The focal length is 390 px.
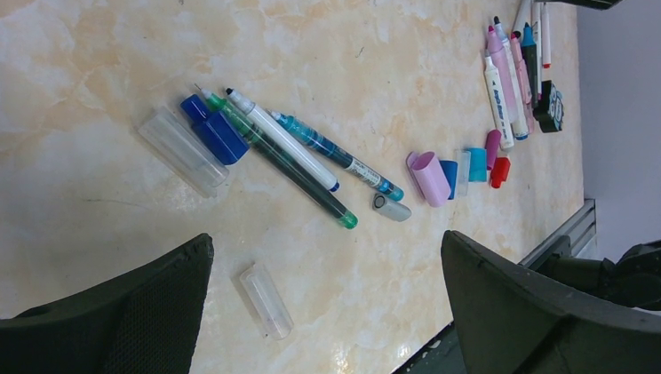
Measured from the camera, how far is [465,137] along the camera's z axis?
36.0cm

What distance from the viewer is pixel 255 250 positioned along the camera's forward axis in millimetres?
197

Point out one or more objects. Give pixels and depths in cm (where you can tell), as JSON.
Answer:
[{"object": "blue cap", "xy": [213, 131], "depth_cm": 16.7}, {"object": "clear cap", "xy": [265, 299]}]

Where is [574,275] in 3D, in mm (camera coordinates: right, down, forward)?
(306, 111, 476)

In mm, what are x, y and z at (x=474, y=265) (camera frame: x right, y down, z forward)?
(43, 24, 115)

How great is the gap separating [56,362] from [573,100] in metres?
0.752

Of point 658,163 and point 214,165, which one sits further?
point 658,163

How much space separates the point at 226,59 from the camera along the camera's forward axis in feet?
0.605

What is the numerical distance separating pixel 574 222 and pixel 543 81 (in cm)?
26.1

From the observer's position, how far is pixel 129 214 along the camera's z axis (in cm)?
15.4

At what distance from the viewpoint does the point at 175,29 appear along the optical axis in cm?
16.7

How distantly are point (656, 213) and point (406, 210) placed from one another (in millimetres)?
661

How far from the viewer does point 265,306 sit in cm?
19.5

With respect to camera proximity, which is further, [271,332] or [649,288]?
[649,288]

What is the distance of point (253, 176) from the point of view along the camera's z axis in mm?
196

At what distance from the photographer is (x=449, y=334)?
0.337 m

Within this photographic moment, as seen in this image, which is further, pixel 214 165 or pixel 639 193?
pixel 639 193

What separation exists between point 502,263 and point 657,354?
5.6cm
